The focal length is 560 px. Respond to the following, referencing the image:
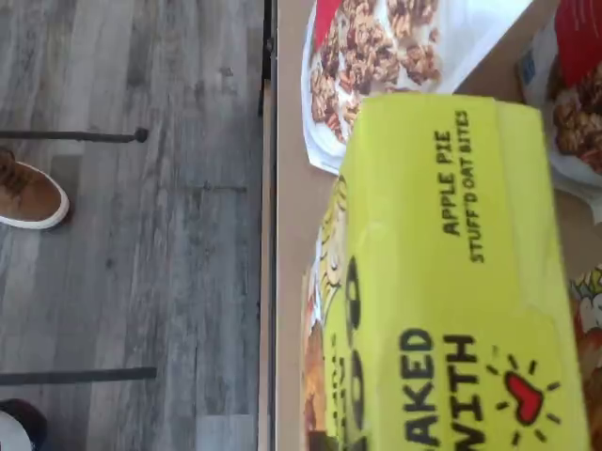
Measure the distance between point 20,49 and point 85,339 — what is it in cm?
65.4

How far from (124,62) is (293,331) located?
1.090 meters

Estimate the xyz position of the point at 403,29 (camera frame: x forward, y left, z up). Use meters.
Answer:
(0.212, -0.035, 0.077)

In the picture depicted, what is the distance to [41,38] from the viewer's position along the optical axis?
1.215 metres

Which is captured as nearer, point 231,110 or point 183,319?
point 183,319

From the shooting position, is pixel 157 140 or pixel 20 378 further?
pixel 157 140

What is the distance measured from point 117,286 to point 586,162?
2.874ft

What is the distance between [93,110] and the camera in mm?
1154

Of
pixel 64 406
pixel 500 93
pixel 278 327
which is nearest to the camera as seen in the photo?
pixel 278 327

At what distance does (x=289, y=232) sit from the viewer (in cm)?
29.6

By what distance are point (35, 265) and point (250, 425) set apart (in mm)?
474

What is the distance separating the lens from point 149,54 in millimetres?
1223

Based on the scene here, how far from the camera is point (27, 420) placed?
0.783 m

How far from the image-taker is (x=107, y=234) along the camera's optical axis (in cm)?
104.9

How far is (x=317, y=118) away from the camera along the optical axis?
11.34 inches

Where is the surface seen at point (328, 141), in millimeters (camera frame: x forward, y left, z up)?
(286, -10, 48)

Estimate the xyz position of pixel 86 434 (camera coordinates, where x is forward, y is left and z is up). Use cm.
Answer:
(91.1, 35.6, -31.7)

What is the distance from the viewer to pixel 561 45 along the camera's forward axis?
306 millimetres

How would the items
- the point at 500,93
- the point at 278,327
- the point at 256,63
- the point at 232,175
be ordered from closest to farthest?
the point at 278,327 → the point at 500,93 → the point at 232,175 → the point at 256,63

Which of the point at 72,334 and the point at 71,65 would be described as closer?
the point at 72,334

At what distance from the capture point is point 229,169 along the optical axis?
112.8 centimetres

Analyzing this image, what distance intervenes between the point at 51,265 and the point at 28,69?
44.5cm

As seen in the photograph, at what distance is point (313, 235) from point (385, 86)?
3.61 inches
